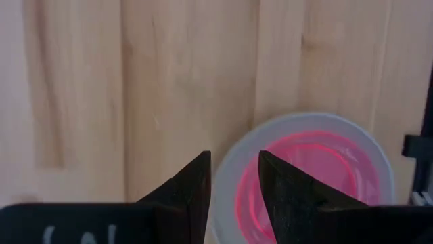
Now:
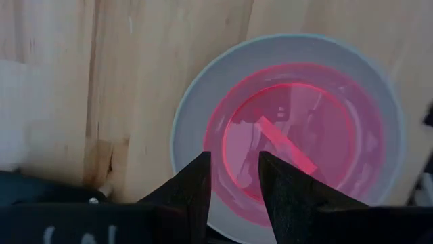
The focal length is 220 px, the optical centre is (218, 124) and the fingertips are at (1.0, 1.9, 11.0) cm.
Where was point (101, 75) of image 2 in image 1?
[135, 166]
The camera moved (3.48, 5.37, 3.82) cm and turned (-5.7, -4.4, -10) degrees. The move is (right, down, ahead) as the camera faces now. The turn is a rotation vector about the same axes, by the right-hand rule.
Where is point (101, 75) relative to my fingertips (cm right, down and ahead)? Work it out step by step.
In image 1: (135, 166)
Lens distortion: small
Without the rotation = (135, 166) rotated by (5.7, 4.4, 10) degrees = (151, 130)
Parallax in y = 130 - 75 = 55 px
Pixels from centre = 130 - 124 = 6 px
Depth = (focal length * move down - pixels from centre * move ahead) / parallax = (220 * 5.37 - 6 * 3.82) / 55 = (1181.4 - 22.92) / 55 = 1158.48 / 55 = 21.1 cm
Right of the camera = (x - centre x) * depth / focal length = (101 - 218) * 21.1 / 220 = -11.2 cm
Down from the camera = (y - centre y) * depth / focal length = (75 - 124) * 21.1 / 220 = -4.7 cm
From the fingertips = (right, down, depth) - fingertips = (-11.2, -4.7, 21.1) - (1.0, 1.9, 11.0) = (-12.2, -6.6, 10.1) cm
Between the fingers? no
